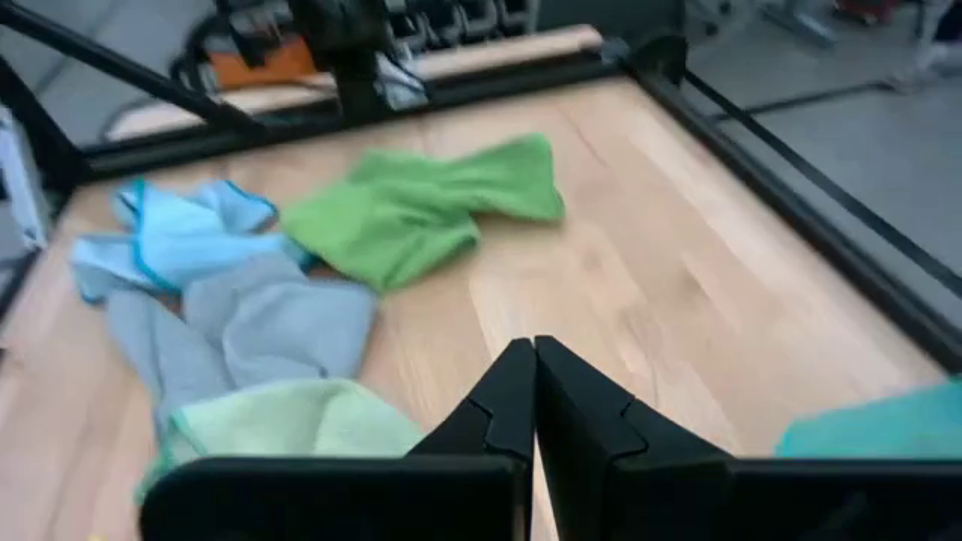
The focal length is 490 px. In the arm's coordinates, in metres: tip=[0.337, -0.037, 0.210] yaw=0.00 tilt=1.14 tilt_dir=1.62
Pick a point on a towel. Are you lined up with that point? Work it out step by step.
Towel: at (385, 224)
Spot straight below the gripper: below the picture
Offset right in the picture ≈ -0.120 m
Offset up in the picture ≈ 0.281 m
Picture right, in the arm's axes = (cos(yaw), sin(yaw)) = (cos(0.00), sin(0.00)) = (1.000, 0.000)
Picture up, in the arm's axes = (-sin(yaw), cos(yaw)) = (0.000, 1.000)
Move = offset right × picture right + offset up × picture up = -0.120 × (1.000, 0.000) + 0.281 × (0.000, 1.000) = (-0.120, 0.281) m
Goal = tip + move = (0.337, -0.037) + (-0.120, 0.281) = (0.217, 0.244) m
Distance to move = √((-0.120)² + 0.281²) = 0.306 m
Lined up (within 0.02 m)? 0.306 ≥ 0.02, so no
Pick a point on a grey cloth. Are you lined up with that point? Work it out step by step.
Grey cloth: at (275, 325)
Spot straight below the gripper: below the picture
Offset right in the picture ≈ -0.190 m
Offset up in the picture ≈ 0.170 m
Picture right, in the arm's axes = (cos(yaw), sin(yaw)) = (cos(0.00), sin(0.00)) = (1.000, 0.000)
Picture up, in the arm's axes = (-sin(yaw), cos(yaw)) = (0.000, 1.000)
Move = offset right × picture right + offset up × picture up = -0.190 × (1.000, 0.000) + 0.170 × (0.000, 1.000) = (-0.190, 0.170) m
Goal = tip + move = (0.337, -0.037) + (-0.190, 0.170) = (0.147, 0.133) m
Distance to move = √((-0.190)² + 0.170²) = 0.255 m
Lined up (within 0.02 m)? 0.255 ≥ 0.02, so no
